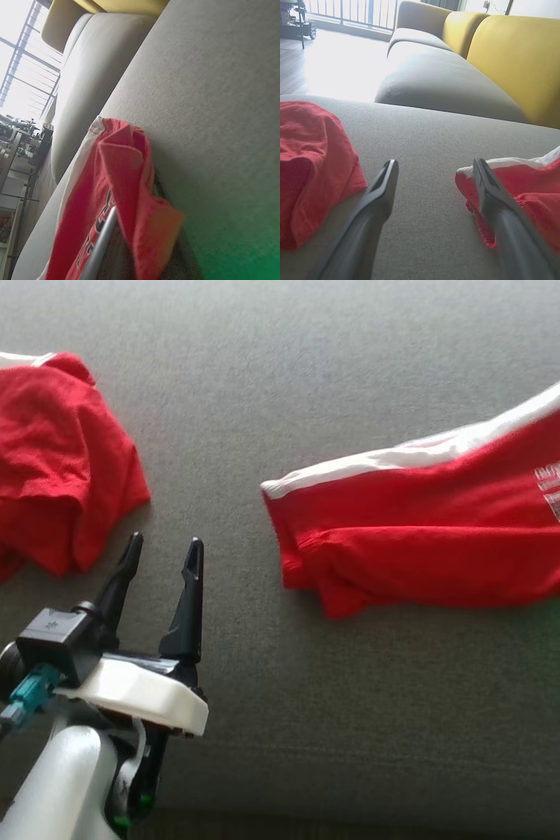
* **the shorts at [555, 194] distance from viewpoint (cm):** 19
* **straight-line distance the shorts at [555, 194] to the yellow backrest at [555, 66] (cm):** 65
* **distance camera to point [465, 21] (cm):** 167
